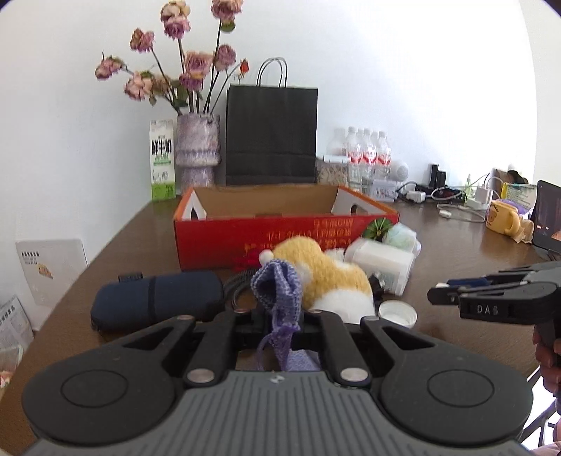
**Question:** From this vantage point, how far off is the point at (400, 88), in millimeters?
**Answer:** 806 mm

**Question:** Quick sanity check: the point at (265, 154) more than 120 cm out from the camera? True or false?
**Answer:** False

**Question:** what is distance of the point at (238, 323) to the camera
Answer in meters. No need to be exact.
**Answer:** 0.10 m

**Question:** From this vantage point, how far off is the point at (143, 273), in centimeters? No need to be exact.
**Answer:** 33 cm

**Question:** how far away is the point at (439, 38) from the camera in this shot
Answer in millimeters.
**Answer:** 740 mm

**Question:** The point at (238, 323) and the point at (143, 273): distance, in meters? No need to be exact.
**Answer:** 0.28 m

